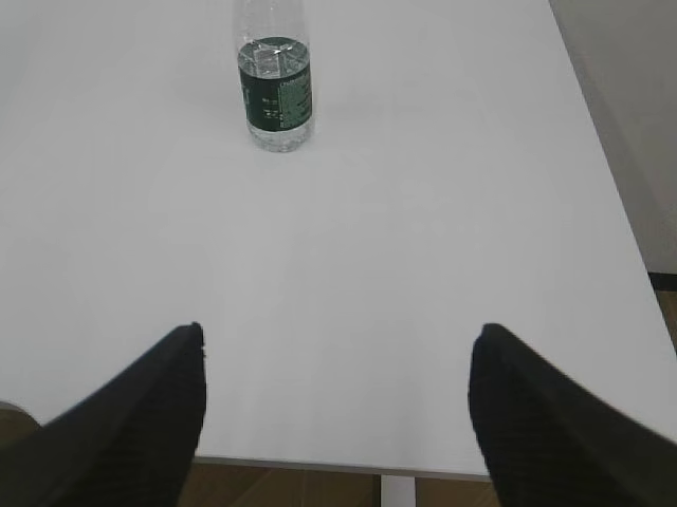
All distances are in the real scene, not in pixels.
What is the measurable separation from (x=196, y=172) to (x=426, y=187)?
20.1cm

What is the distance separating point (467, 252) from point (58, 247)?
31.6 centimetres

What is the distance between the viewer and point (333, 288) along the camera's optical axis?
0.387m

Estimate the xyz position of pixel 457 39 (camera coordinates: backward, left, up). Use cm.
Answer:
(-58.6, -13.1, 21.9)

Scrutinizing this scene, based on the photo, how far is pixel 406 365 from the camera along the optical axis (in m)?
0.352

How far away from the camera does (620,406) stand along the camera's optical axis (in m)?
0.339

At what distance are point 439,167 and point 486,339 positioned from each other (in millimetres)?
371

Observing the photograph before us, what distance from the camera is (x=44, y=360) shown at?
1.138 feet

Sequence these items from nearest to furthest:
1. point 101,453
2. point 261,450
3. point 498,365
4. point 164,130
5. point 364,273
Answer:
1. point 101,453
2. point 498,365
3. point 261,450
4. point 364,273
5. point 164,130

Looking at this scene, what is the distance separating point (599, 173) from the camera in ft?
1.529

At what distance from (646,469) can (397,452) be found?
27.2cm

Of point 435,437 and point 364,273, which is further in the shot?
point 364,273

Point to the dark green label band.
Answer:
(275, 97)

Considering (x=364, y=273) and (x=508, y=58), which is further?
(x=508, y=58)

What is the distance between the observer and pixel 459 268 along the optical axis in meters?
0.400

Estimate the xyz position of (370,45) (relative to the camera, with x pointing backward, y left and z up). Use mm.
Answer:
(-573, -33, 208)

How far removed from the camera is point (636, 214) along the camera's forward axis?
104.5 centimetres

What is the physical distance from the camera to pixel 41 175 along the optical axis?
0.443 m
